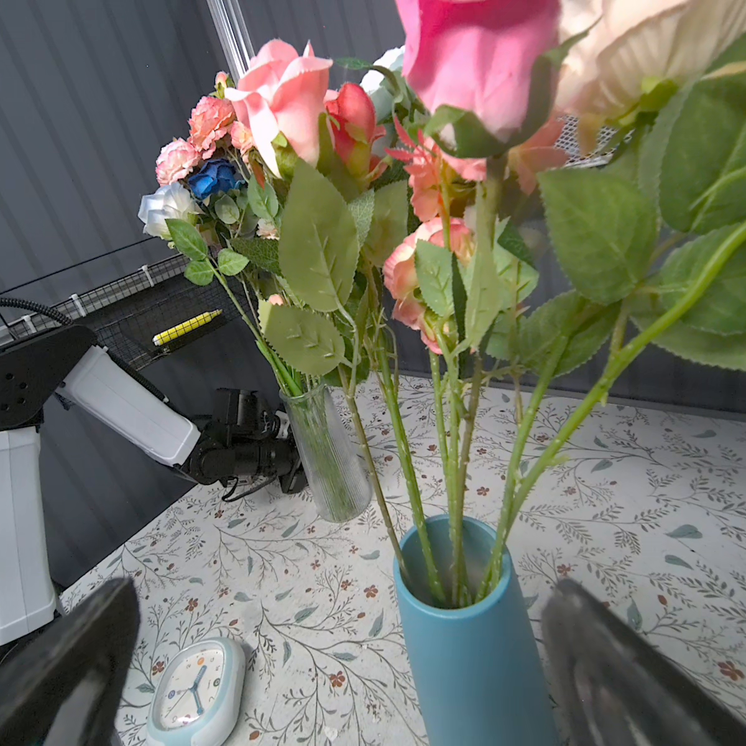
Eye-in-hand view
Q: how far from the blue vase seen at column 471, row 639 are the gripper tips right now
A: 17.6cm.
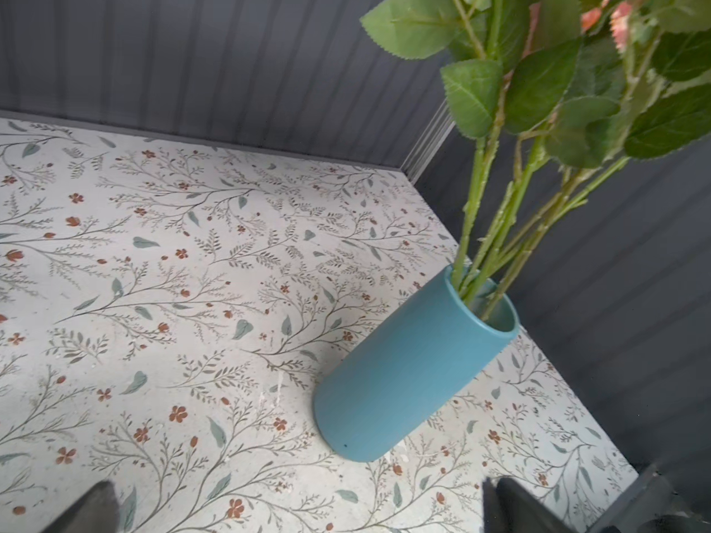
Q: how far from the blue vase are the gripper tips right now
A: 23.4cm.
